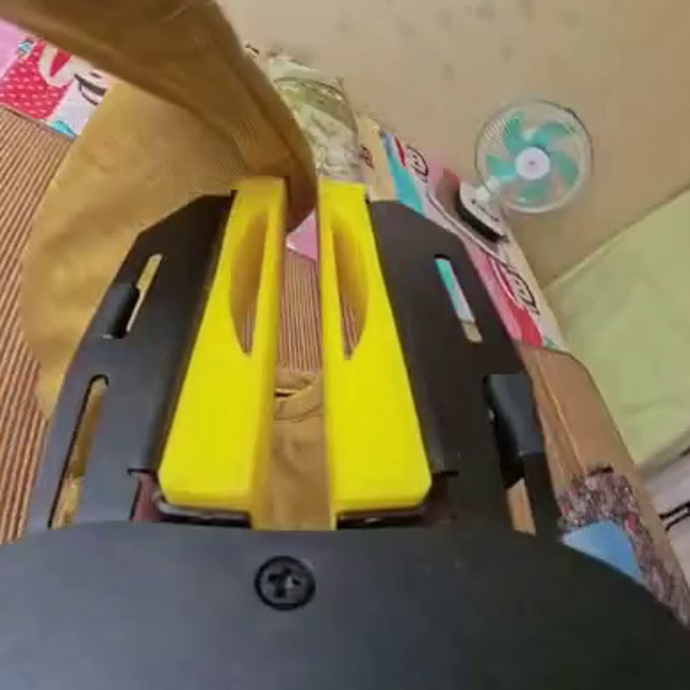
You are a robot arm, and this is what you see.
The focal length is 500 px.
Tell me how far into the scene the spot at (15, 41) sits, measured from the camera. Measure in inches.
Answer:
That's 24.3 in.
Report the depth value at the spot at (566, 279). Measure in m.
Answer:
Looks like 2.293 m.
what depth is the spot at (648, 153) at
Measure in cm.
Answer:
Roughly 178.1 cm.
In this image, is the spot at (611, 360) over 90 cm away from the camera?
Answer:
Yes
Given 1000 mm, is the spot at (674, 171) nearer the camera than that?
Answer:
No
